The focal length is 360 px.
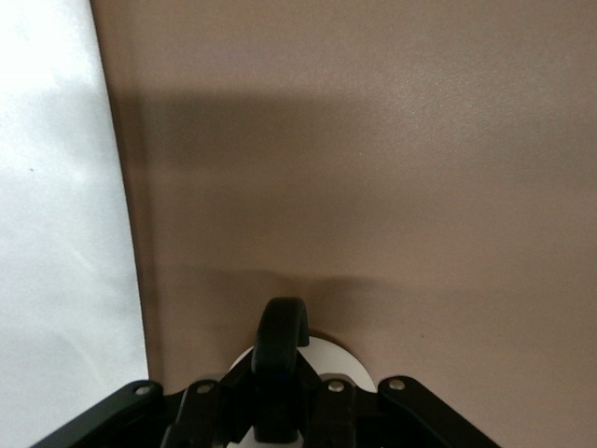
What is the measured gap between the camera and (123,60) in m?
0.163

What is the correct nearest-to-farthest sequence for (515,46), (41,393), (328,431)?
1. (328,431)
2. (515,46)
3. (41,393)

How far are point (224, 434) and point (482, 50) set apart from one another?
6.85 inches

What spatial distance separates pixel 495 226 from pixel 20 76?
0.236m

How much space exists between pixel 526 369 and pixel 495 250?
7.5cm

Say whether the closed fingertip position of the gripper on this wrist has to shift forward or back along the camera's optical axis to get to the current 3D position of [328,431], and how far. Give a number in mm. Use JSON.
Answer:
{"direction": "back", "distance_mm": 75}

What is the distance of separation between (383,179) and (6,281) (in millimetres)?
210

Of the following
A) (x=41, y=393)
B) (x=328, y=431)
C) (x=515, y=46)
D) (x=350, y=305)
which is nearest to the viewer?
(x=328, y=431)

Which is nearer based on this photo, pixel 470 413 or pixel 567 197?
pixel 567 197

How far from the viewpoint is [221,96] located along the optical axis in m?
0.166

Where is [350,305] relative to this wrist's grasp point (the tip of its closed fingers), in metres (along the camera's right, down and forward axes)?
(0.037, -0.017, 0.029)

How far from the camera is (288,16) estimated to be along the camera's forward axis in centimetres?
15.5

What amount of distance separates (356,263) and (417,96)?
0.278 ft

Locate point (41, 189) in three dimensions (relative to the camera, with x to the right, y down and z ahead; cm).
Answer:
(-13.1, -1.8, 18.1)

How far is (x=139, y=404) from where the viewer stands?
0.101 m

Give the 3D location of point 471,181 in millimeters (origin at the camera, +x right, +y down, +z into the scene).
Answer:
(82, -21, 172)

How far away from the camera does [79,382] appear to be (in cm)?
21.5

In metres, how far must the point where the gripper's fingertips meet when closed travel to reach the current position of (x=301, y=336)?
0.016

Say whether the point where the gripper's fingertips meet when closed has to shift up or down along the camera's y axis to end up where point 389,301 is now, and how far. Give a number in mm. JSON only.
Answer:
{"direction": "up", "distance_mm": 19}

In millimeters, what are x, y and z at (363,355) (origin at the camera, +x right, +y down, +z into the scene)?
(35, 72, 201)

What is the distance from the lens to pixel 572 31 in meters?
0.152

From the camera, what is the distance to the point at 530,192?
17.2 cm

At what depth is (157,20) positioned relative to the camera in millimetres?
158

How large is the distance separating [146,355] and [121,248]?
0.066 m

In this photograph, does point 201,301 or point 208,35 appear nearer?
point 208,35

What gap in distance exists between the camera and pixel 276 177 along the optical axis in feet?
0.576
